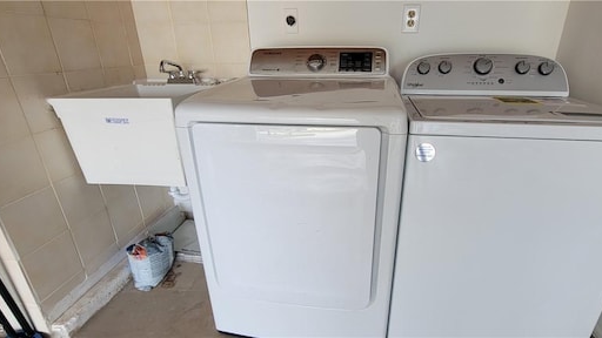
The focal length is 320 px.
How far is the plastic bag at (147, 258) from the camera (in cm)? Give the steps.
Opposite edges: (150, 235), (150, 289)
Real span ~ 25.9 cm
Span in the image = 289 - 235 = 54 px
Distance from the camera = focal length * real span / span in the image = 320 * 25.9 / 54 = 153.5 cm
